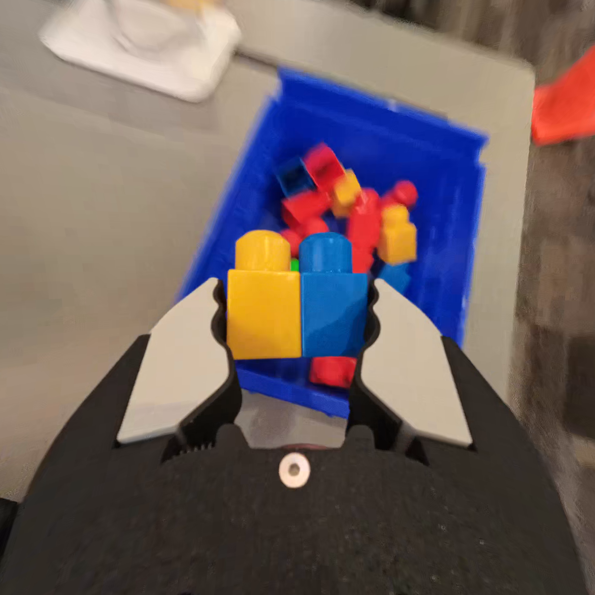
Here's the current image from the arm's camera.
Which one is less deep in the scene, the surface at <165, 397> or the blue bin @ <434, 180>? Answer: surface at <165, 397>
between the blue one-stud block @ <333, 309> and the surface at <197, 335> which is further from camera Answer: blue one-stud block @ <333, 309>
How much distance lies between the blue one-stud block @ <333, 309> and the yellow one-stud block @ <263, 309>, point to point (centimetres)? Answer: 3.1
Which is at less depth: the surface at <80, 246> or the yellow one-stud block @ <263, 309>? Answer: yellow one-stud block @ <263, 309>
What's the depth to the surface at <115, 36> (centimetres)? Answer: 34.4
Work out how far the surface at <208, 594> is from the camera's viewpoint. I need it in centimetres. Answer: 3.6
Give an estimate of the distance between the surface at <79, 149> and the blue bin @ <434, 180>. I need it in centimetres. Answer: 43.6
